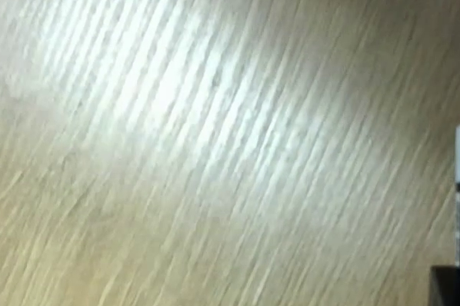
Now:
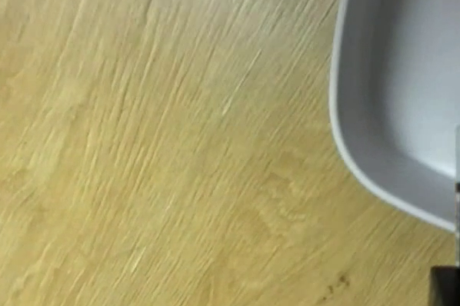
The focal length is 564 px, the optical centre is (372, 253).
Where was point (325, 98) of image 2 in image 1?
out of view
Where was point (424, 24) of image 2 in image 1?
out of view
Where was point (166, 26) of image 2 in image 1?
out of view
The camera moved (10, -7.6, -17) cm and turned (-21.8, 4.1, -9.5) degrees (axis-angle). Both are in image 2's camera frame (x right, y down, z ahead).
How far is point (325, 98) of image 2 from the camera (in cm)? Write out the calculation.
Match in image 1: out of view, so can't triangulate
Depth by eye ≈ 30.1 cm
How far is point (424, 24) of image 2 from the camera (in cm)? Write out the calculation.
Match in image 1: out of view, so can't triangulate
Depth by eye ≈ 27.8 cm
